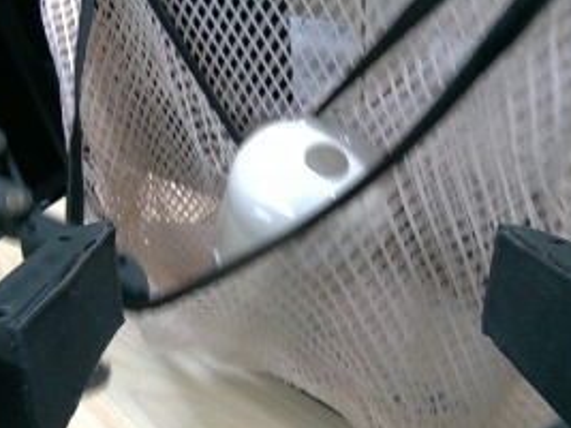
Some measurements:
**Question:** distance between point 127,103 and point 388,65?
a. 31.0 centimeters
b. 19.9 centimeters
c. 48.4 centimeters
d. 12.7 centimeters
**Answer:** d

**Question:** Tell me the distance from the camera to point 460,22.
a. 14.4 centimeters
b. 30.0 centimeters
**Answer:** a

**Question:** How far is point 424,1 located from point 445,71?
a. 2.3 centimeters
b. 4.6 centimeters
**Answer:** a

